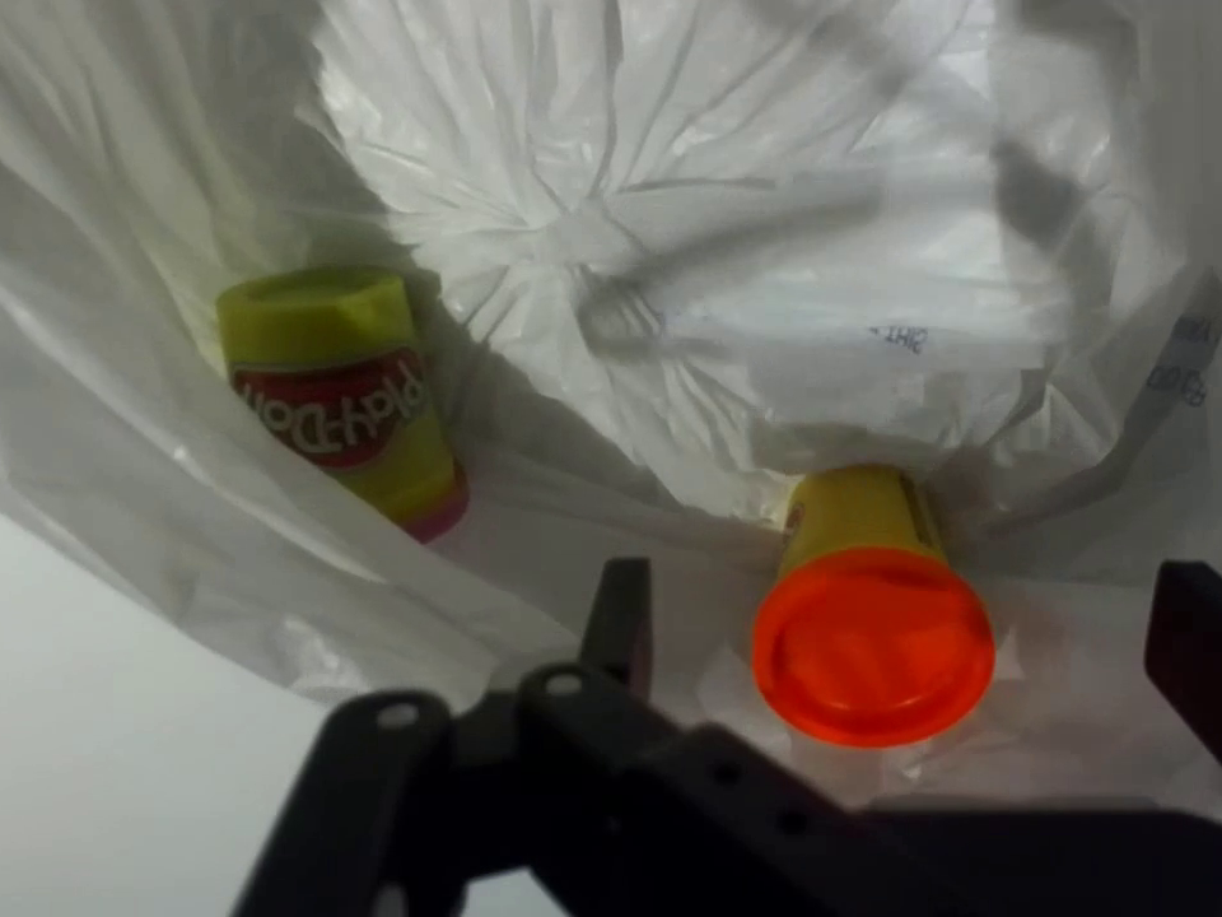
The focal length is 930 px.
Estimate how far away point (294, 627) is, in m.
0.168
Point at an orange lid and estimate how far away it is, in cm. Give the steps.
Location: (872, 651)
Endpoints: (754, 647), (994, 647)
Apparent size = 994 - 754 = 240 px
Real size ≈ 5.1 cm
Distance = focal length * real size / apparent size = 930 * 5.1 / 240 = 19.8 cm
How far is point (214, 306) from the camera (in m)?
0.215
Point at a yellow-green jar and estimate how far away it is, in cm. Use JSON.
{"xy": [323, 368], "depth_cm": 18.9}
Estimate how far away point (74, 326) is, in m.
0.148
